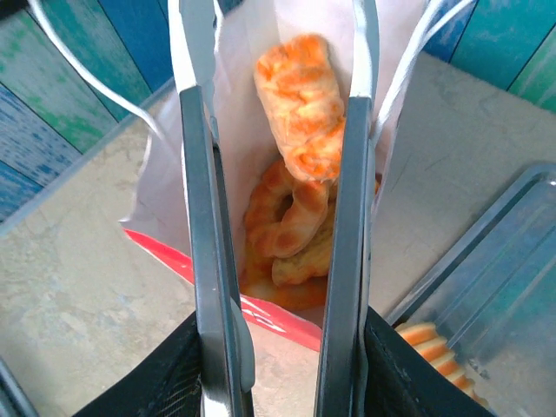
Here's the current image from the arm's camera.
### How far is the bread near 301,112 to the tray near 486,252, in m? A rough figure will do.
0.29m.

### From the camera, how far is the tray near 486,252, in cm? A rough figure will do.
40cm.

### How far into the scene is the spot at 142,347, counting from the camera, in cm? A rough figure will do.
40cm.

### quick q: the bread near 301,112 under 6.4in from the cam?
No.

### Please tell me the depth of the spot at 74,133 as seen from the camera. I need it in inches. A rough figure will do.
21in.

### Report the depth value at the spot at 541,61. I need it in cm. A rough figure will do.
44cm.

